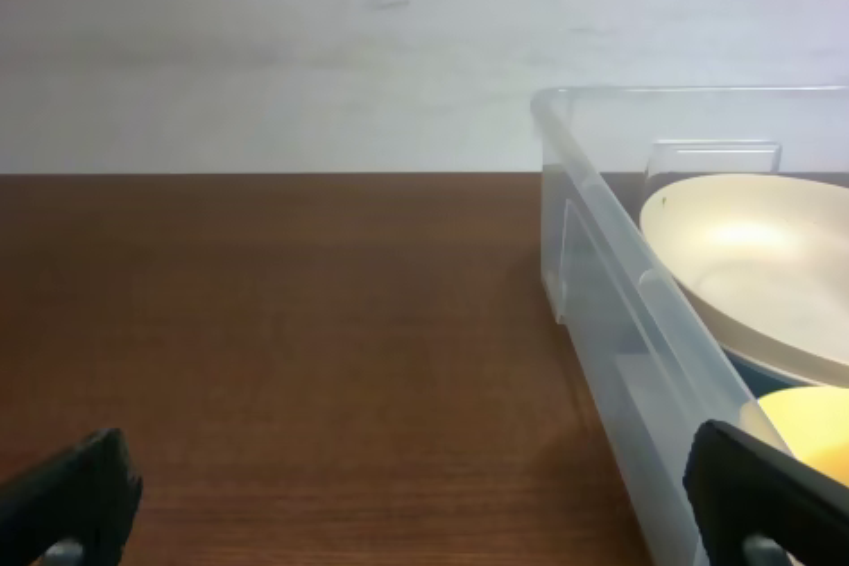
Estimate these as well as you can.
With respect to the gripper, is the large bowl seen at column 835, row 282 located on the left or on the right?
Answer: right
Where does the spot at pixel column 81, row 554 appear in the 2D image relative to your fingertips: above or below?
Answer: below
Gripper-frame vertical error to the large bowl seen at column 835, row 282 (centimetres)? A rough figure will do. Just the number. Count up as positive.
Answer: -11
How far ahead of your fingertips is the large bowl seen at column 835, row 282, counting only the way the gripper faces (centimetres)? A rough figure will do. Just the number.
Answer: 26
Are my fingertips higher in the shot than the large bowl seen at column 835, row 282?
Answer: no
